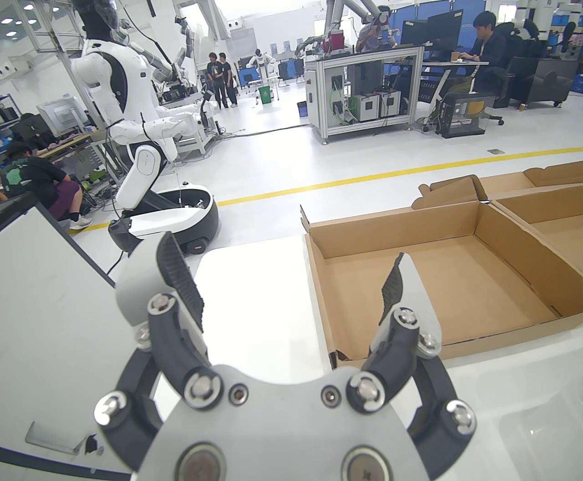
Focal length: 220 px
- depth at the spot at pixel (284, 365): 29.2cm.
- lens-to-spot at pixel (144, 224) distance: 137.8cm.
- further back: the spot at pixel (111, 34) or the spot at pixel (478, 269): The spot at pixel (111, 34).
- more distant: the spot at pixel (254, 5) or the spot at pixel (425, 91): The spot at pixel (254, 5).
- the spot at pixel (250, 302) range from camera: 37.8cm.
